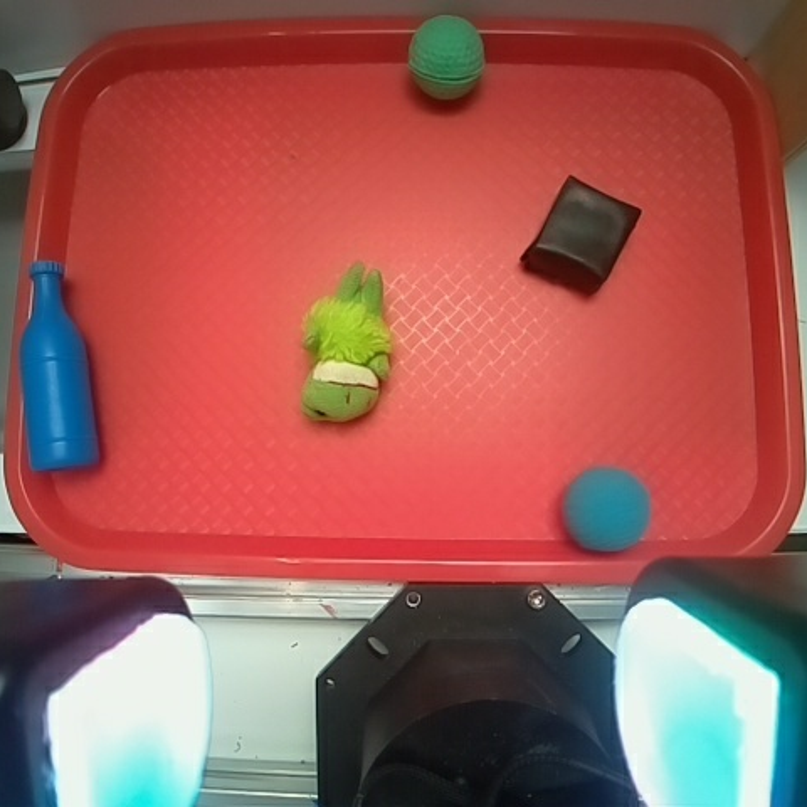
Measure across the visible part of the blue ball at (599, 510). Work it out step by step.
Real size ≈ 3.8 cm
Edges: (564, 510), (649, 510)
Apparent size = 649 - 564 = 85 px
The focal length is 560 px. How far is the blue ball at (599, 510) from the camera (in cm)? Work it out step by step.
Depth = focal length · real size / apparent size = 560 · 3.8 / 85 = 25.0 cm
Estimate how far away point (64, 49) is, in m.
0.303
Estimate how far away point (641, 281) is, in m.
0.289
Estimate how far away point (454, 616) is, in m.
0.264
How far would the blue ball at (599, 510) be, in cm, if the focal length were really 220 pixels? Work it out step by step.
Depth = focal length · real size / apparent size = 220 · 3.8 / 85 = 9.8 cm
